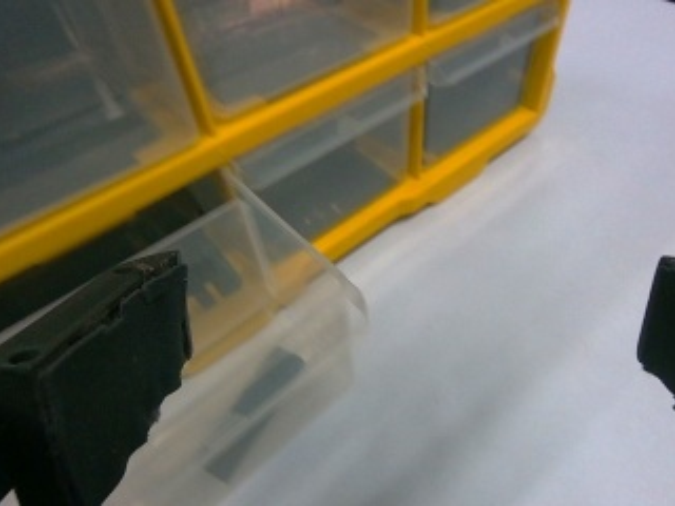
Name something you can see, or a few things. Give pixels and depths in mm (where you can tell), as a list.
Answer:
- yellow organizer (241, 146): 196 mm
- clear drawer (241, 348)

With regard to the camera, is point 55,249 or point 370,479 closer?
point 55,249

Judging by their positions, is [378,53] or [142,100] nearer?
[142,100]

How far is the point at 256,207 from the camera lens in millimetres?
197

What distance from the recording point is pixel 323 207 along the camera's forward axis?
26.2 centimetres

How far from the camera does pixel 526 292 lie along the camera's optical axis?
266 millimetres

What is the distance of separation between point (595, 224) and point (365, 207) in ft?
0.511

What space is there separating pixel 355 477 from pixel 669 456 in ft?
0.483

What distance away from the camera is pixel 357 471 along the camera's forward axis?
212 millimetres

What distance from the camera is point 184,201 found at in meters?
0.196

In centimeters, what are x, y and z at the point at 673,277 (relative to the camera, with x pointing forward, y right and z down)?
(7.6, 5.9, 0.4)

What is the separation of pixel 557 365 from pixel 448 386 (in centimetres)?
6.0

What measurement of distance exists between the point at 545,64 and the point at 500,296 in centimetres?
17.5

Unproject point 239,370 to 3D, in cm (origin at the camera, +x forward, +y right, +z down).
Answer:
(14.2, -3.0, 3.6)

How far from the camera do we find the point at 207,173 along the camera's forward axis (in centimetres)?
19.5

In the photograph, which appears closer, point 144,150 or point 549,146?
point 144,150

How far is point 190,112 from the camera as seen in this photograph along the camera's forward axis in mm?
179

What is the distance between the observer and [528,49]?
302 millimetres
